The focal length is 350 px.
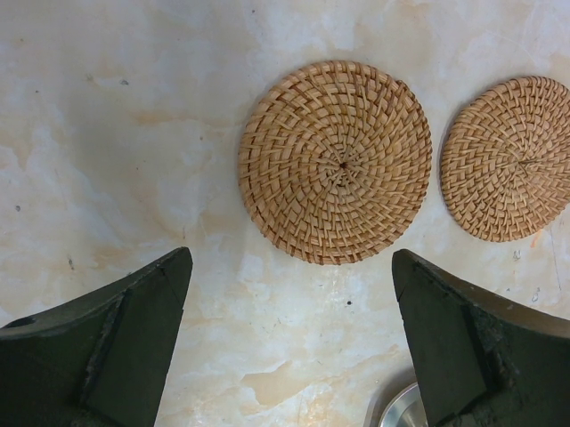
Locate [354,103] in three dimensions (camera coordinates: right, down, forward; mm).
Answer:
(33, -56, 176)

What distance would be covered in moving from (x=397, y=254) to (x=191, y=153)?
0.107 m

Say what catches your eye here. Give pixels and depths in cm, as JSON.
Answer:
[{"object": "woven coaster", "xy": [336, 162], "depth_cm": 18.2}]

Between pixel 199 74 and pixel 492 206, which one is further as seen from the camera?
pixel 492 206

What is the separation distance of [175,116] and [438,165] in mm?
145

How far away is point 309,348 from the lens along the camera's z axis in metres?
0.211

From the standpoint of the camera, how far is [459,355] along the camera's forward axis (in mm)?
90

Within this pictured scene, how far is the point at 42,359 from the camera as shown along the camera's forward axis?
0.063 metres

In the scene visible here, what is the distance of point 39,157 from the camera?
0.157 metres

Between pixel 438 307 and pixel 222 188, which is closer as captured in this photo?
pixel 438 307

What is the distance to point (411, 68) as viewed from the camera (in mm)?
182

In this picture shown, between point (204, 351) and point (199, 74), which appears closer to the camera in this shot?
point (199, 74)

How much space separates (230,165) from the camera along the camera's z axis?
0.175 metres

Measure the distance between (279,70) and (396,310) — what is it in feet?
0.513

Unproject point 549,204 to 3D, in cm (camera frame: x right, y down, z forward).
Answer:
(16.4, -0.6, 21.8)

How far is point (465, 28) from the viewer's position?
7.20 inches

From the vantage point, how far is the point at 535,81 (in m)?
0.194

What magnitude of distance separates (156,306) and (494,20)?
217 millimetres
